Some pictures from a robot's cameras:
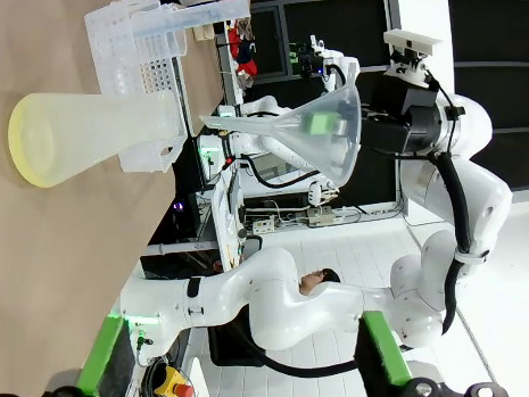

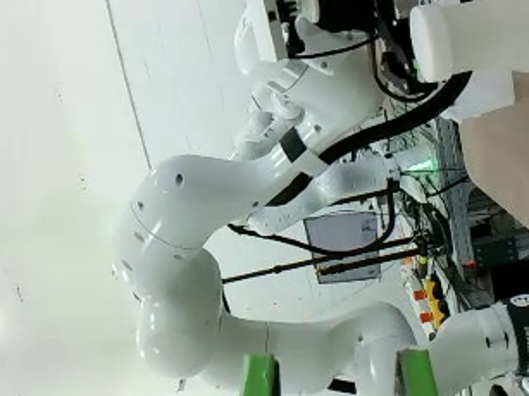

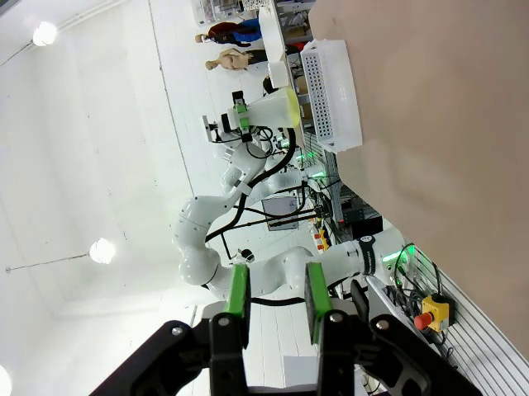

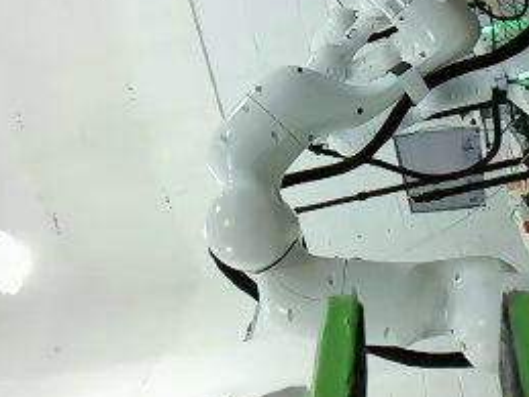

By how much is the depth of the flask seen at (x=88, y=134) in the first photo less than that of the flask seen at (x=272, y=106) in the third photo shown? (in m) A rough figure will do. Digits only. 0.3
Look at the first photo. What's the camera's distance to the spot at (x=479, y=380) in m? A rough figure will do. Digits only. 2.6
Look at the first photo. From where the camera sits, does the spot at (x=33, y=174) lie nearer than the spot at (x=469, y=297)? yes
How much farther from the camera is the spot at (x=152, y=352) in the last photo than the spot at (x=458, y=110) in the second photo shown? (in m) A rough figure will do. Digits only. 3.7
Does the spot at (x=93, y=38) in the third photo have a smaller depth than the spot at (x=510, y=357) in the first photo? no
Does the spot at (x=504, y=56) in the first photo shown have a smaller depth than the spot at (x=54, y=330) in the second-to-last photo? no
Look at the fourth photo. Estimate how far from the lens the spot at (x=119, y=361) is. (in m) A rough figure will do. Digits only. 4.4
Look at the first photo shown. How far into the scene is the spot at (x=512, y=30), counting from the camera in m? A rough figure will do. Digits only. 3.9
